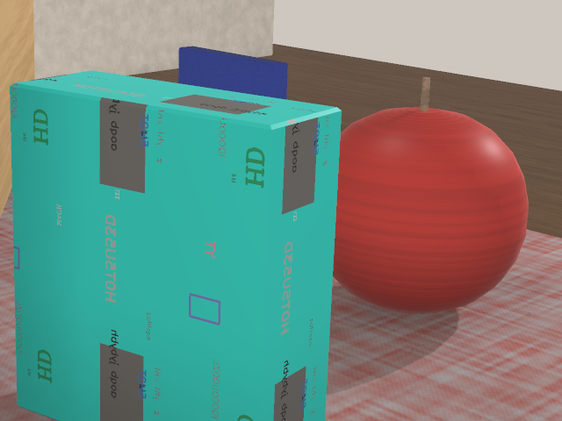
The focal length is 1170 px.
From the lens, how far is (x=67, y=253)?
0.277 metres

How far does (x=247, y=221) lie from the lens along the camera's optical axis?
24.6 centimetres

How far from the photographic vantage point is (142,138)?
10.10 inches

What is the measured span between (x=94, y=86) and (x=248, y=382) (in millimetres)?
79

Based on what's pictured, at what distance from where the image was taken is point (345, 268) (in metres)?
0.359

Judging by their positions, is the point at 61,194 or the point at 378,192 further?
the point at 378,192

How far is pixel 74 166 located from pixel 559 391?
14.8 centimetres

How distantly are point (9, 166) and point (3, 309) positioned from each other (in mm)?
143

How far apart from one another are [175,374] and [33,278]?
46 mm

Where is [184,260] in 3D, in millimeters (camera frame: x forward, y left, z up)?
(257, 21, -11)

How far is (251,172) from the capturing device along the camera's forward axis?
24.3 cm

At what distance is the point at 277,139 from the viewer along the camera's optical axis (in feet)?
0.789

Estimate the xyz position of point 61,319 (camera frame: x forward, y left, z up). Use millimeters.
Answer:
(282, 53, -26)

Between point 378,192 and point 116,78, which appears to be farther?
point 378,192

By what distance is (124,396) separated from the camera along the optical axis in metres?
0.276

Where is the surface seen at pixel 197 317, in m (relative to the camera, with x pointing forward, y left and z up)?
(0.259, 0.019, -0.024)

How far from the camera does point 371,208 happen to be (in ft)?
1.135

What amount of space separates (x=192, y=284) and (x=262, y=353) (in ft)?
0.072

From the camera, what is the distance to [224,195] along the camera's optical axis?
248 millimetres

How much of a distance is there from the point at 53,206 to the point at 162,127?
40 mm

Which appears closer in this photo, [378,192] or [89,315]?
[89,315]
